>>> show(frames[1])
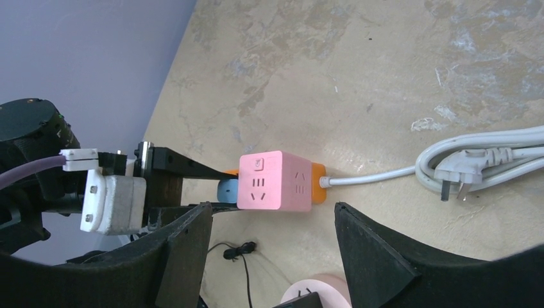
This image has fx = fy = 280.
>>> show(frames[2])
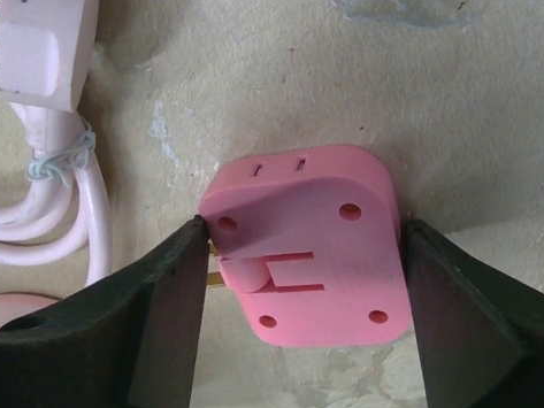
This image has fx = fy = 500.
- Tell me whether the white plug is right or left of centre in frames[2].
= left
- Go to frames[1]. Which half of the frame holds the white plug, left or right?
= right
